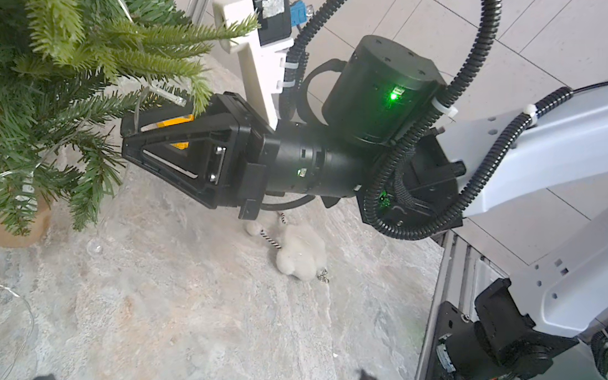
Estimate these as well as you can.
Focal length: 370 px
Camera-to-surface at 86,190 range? 24.8 cm
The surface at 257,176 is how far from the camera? 27.2 cm
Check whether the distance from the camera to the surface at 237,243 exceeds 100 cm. No
